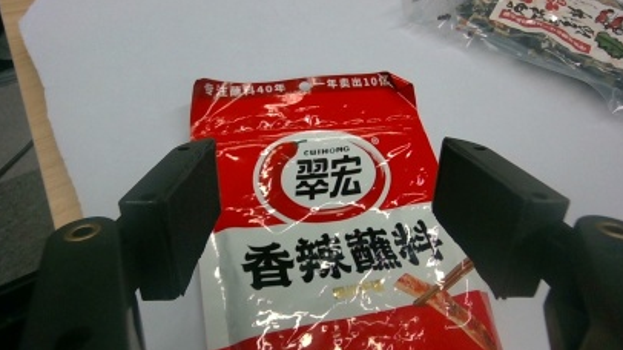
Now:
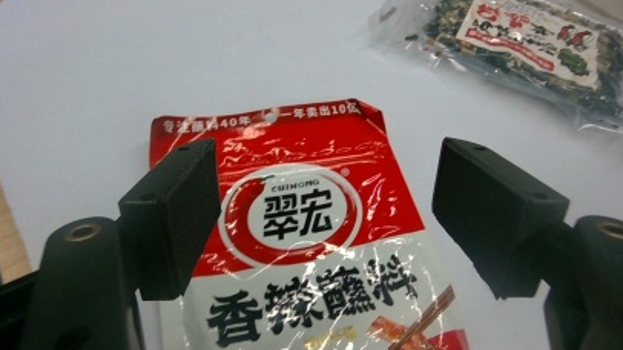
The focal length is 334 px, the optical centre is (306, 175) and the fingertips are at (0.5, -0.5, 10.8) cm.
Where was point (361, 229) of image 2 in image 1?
[388, 195]
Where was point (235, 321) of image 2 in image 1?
[268, 268]
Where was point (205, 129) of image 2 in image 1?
[242, 93]
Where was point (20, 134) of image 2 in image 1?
[71, 94]
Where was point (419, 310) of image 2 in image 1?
[444, 271]
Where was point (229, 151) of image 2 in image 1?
[264, 115]
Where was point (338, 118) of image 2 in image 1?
[369, 90]
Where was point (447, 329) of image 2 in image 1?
[471, 288]
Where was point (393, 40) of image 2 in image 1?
[425, 20]
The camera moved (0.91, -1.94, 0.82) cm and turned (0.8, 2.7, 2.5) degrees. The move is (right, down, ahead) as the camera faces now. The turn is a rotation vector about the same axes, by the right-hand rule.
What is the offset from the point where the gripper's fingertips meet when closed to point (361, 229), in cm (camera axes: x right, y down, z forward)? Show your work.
Match in image 1: (388, 195)
Lens distortion: small
Corrected for the turn = (388, 195) rotated by (-0.8, -2.7, -2.5) degrees = (372, 196)
Shift in y = 196 − 229 = -33 px
Pixels from centre = 196 − 175 = 21 px
Depth = (focal length × move down − pixels from centre × move ahead) / shift = (334 × (-1.94) − 21 × 0.82) / (-33) = (-647.96 − 17.22) / (-33) = -665.18 / (-33) = 20.2 cm
Right of the camera = (x − centre x) × depth / focal length = (361 − 306) × 20.2 / 334 = 3.3 cm
Down from the camera = (y − centre y) × depth / focal length = (229 − 175) × 20.2 / 334 = 3.3 cm
Offset = (right, down, depth) − fingertips = (3.3, 3.3, 20.2) − (0.5, -0.5, 10.8) = (2.8, 3.8, 9.4) cm
If I closed now, would that point be between the fingertips? no
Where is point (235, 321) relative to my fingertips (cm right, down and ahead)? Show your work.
Match in image 1: (268, 268)
Lens distortion: small
Corrected for the turn = (268, 268) rotated by (-0.8, -2.7, -2.5) degrees = (256, 276)
Shift in y = 276 − 321 = -45 px
Pixels from centre = 276 − 175 = 101 px
Depth = (focal length × move down − pixels from centre × move ahead) / shift = (334 × (-1.94) − 101 × 0.82) / (-45) = (-647.96 − 82.82) / (-45) = -730.78 / (-45) = 16.2 cm
Right of the camera = (x − centre x) × depth / focal length = (235 − 306) × 16.2 / 334 = -3.4 cm
Down from the camera = (y − centre y) × depth / focal length = (321 − 175) × 16.2 / 334 = 7.1 cm
Offset = (right, down, depth) − fingertips = (-3.4, 7.1, 16.2) − (0.5, -0.5, 10.8) = (-3.9, 7.6, 5.4) cm
If I closed now, would that point be between the fingertips? no
